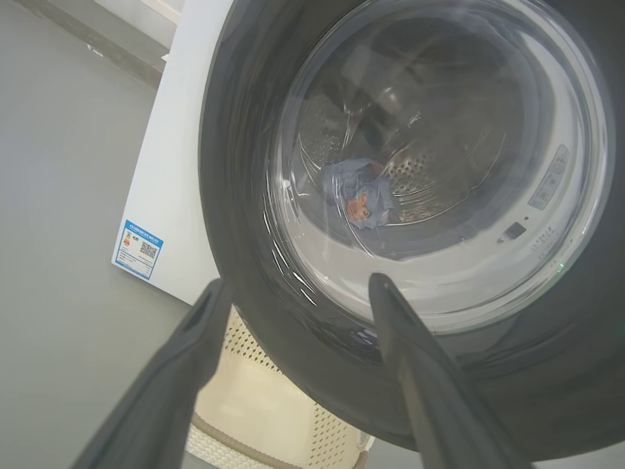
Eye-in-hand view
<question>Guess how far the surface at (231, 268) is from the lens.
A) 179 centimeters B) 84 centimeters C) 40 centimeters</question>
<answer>C)</answer>
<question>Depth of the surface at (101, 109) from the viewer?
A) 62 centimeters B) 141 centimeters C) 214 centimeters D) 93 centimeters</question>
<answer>D)</answer>
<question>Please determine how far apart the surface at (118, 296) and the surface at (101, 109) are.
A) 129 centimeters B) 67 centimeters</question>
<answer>B)</answer>
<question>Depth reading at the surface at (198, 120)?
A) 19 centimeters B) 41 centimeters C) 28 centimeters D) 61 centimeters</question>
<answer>B)</answer>
